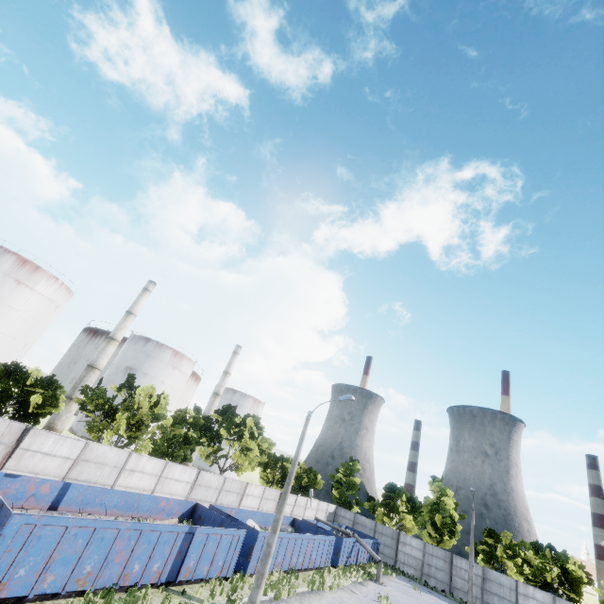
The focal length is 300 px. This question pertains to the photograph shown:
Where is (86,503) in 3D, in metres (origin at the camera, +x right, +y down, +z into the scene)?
(-10.11, 9.45, 14.16)

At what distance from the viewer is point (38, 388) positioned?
1784cm

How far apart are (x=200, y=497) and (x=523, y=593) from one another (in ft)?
109

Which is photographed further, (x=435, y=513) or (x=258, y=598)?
(x=435, y=513)

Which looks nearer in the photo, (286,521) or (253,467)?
(286,521)

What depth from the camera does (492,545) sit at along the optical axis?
35.2m

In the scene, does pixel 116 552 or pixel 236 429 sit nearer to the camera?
pixel 116 552

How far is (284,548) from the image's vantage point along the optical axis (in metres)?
19.9

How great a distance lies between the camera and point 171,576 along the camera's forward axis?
13.1 meters

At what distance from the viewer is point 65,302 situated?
141 feet

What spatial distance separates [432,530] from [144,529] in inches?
1448

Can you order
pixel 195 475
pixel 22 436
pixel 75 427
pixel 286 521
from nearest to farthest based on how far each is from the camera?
pixel 22 436, pixel 195 475, pixel 286 521, pixel 75 427

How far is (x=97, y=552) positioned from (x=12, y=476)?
16.0 feet

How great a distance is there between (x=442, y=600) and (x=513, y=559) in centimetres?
1003

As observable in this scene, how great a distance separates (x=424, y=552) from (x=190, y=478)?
98.5 ft

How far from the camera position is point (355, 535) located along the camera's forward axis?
2939cm

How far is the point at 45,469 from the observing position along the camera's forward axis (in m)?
15.0

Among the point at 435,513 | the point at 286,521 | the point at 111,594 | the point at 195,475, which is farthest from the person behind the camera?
the point at 435,513

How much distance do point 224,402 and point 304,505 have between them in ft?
128

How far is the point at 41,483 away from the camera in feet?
41.9

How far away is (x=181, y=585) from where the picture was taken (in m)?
13.7

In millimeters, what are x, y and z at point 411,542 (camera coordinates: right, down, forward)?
(12870, 28358, 35656)

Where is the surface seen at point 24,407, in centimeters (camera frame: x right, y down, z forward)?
(-1567, 593, 1703)
